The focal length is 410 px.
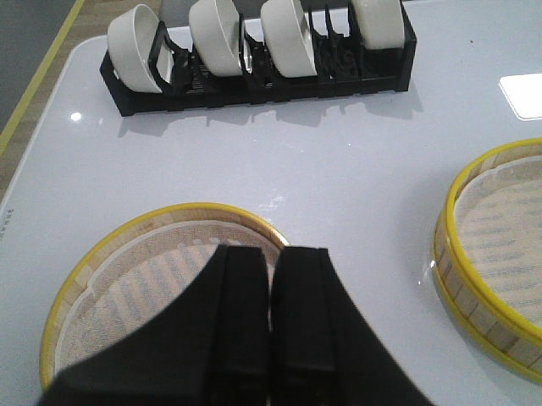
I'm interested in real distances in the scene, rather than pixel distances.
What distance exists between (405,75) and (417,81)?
0.039 meters

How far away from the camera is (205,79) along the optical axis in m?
0.576

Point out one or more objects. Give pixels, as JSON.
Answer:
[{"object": "bowl rack", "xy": [263, 55]}]

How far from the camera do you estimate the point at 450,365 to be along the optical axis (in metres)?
0.345

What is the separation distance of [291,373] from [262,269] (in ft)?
0.112

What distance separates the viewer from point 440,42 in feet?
2.041

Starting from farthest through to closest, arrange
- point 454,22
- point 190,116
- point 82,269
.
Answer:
point 454,22, point 190,116, point 82,269

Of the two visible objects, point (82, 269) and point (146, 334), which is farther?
point (82, 269)

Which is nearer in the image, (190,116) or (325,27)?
(190,116)

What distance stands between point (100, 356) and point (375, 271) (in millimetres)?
364

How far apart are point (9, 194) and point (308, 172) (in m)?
0.368

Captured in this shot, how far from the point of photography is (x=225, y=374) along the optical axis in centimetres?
7.2

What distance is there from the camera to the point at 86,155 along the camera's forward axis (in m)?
0.548

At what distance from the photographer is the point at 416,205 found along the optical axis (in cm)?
44.7

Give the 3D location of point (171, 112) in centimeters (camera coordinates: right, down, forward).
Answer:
(-14.1, -10.2, 58.5)

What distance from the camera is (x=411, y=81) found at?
0.574 metres

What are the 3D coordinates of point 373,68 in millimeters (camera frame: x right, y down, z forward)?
(136, -155, 554)

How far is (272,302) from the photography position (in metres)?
0.099
